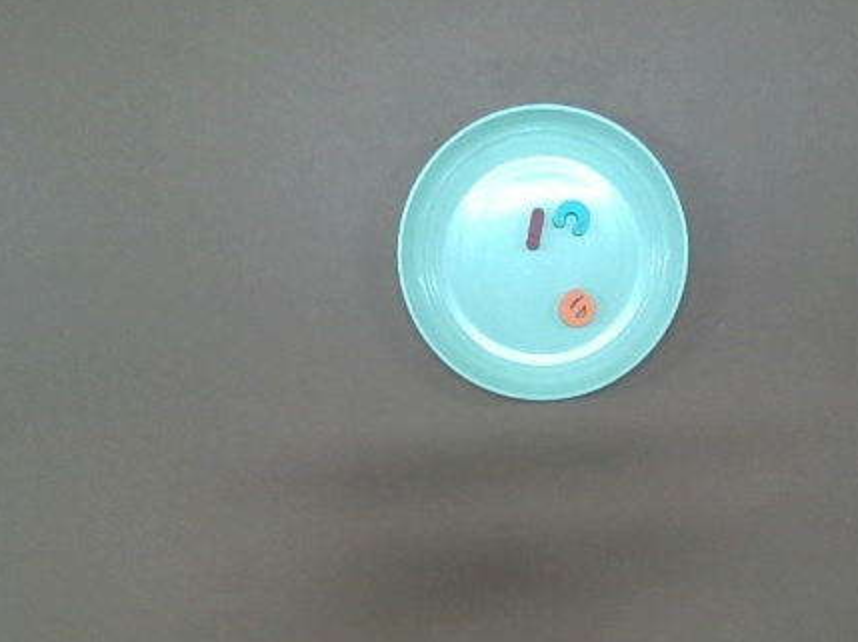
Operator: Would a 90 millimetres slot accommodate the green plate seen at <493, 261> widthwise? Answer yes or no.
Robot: No.
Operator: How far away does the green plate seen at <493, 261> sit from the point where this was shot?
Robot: 0.543 metres.
